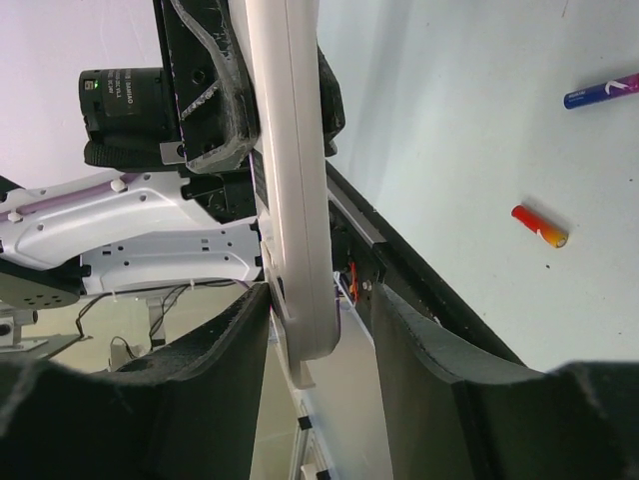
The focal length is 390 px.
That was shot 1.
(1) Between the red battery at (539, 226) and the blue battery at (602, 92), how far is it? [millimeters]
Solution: 91mm.
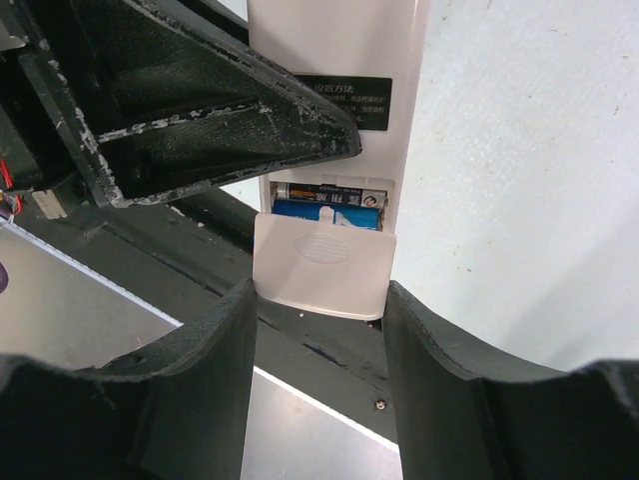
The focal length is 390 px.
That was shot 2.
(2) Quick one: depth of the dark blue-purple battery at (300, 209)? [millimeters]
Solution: 140mm.
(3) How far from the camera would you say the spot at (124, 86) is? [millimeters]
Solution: 118mm.
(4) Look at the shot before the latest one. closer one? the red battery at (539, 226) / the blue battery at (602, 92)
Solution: The blue battery.
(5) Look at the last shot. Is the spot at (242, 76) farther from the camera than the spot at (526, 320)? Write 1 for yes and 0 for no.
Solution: 0
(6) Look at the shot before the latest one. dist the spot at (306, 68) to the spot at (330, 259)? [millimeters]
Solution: 53mm.
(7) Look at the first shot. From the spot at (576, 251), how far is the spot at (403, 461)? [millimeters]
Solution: 229mm.
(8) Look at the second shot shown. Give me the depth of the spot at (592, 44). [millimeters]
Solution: 256mm.
